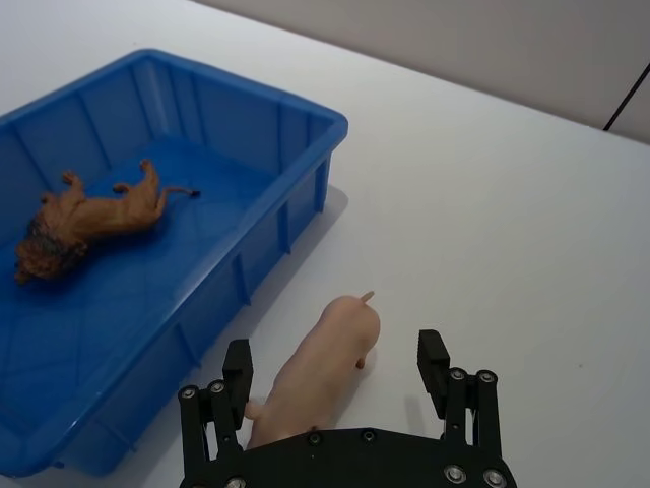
Prompt: Of the pink doll seen at (306,377) and pixel (134,71), which lies nearer to the camera?
Response: pink doll seen at (306,377)

Prompt: Measured from the camera, is pixel (328,445) farther than pixel (265,124)?
Response: no

Prompt: Estimate the distance from the camera to pixel (74,283). Answer in cm. Round it. Number only.
Response: 25

Prompt: Pixel (598,398) further away than pixel (43,45)?
Response: no

Prompt: What is the depth value of pixel (248,332) in cm? Round it. Number only.
Response: 24

Prompt: How distant is the pink doll seen at (306,377) from pixel (248,332) in cm? Round it. Number only.
Response: 7

